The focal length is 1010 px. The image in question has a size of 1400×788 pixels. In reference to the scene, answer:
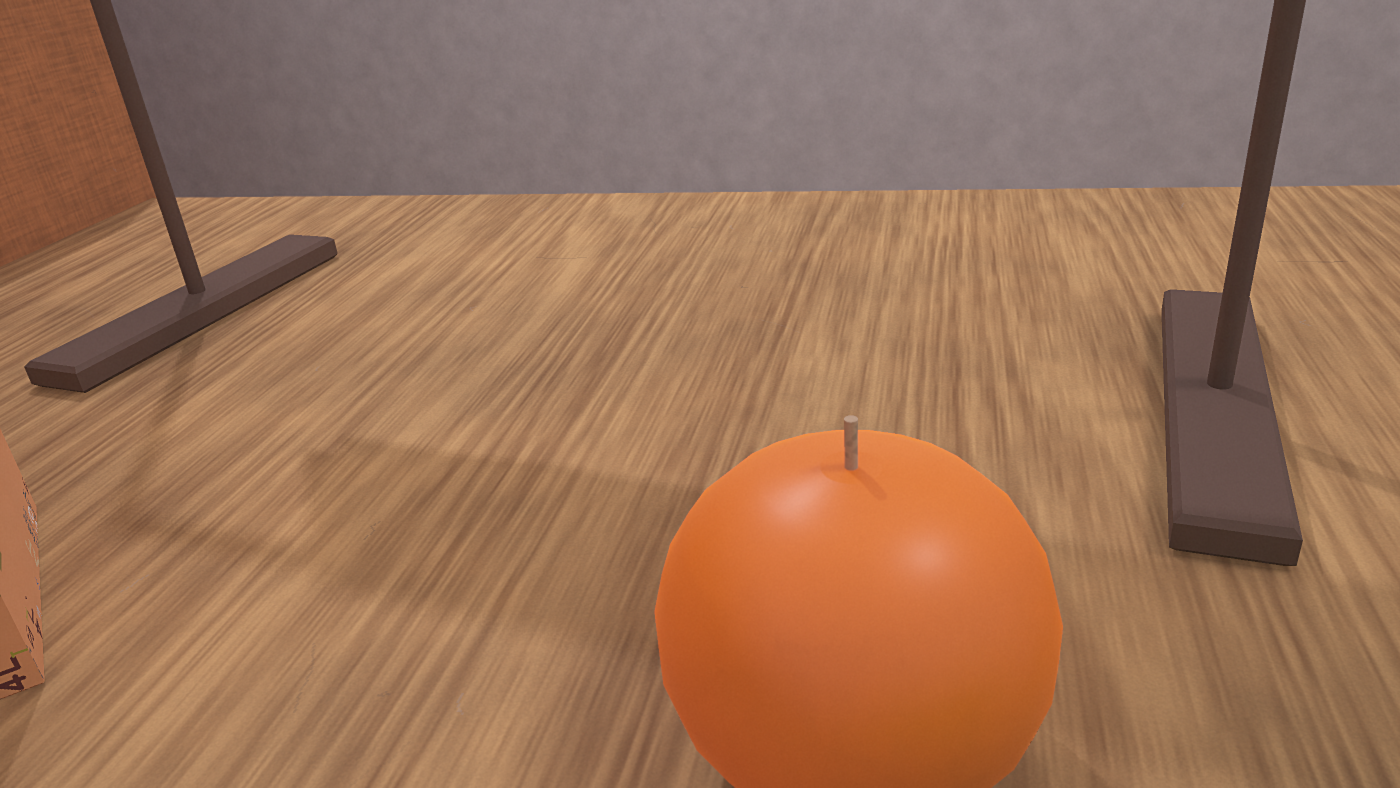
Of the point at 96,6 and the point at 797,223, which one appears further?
the point at 797,223

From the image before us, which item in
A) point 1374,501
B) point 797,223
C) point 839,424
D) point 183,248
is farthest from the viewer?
point 797,223

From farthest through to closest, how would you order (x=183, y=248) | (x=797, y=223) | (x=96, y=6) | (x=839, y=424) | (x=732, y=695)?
(x=797, y=223), (x=183, y=248), (x=96, y=6), (x=839, y=424), (x=732, y=695)

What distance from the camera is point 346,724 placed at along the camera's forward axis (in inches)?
9.44

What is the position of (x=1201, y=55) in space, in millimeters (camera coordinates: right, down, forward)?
(1106, -747, 2238)

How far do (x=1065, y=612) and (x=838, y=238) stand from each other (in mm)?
287

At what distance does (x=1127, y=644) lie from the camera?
0.243 m

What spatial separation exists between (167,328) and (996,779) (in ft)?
1.322

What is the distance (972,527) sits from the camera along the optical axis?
0.177 meters

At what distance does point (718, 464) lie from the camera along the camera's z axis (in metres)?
0.329

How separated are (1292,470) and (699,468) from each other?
17.8 centimetres

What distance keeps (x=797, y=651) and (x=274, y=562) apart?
194 mm

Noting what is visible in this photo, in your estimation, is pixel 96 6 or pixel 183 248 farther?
pixel 183 248

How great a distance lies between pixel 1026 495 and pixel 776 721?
0.515 feet

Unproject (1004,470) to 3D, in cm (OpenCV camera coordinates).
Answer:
(9.4, 2.4, 31.3)

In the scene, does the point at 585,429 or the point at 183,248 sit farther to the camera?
the point at 183,248

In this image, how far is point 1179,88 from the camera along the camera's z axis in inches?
89.92

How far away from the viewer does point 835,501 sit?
0.179 m

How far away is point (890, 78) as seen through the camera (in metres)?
2.511

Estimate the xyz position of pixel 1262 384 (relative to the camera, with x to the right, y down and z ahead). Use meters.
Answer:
(0.179, -0.003, 0.324)

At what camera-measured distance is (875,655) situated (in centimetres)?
16.5

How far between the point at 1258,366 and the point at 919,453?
20.2 centimetres

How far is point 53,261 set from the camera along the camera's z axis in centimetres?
57.5
